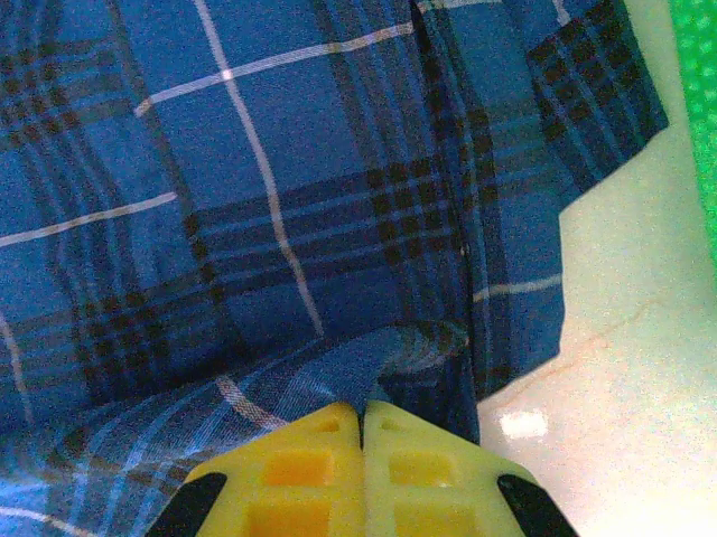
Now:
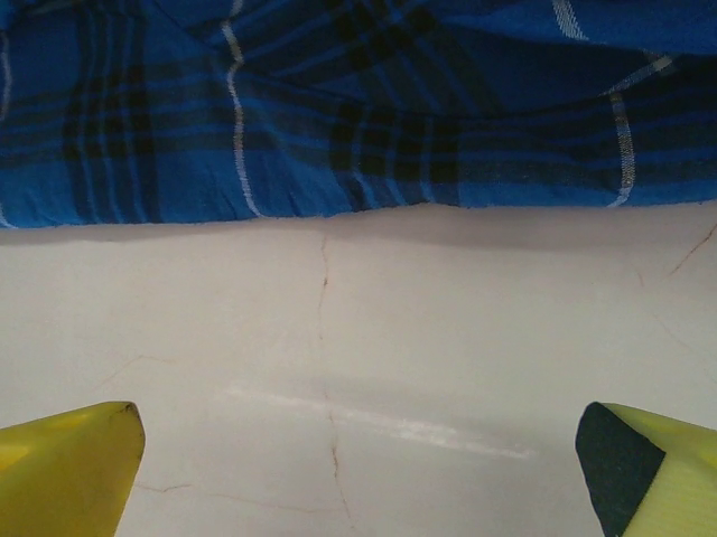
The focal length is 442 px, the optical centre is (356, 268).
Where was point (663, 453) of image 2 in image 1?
on the gripper
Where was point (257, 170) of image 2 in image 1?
out of view
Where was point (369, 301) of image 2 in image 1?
out of view
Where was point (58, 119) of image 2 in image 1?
out of view
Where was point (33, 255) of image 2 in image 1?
out of view
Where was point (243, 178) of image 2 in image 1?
out of view
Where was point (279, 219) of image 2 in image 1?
out of view
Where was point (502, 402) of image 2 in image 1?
out of view
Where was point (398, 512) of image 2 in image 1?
out of view
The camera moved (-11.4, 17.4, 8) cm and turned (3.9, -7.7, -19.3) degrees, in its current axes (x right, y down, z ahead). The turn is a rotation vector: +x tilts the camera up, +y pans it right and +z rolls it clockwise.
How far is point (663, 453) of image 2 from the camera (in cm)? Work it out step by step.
Same point in image 1: it moves with the camera, so can't triangulate
Depth by eye ~ 7.0 cm
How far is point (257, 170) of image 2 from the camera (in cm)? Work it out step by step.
Same point in image 1: out of view, so can't triangulate
Depth by eye ~ 16.0 cm
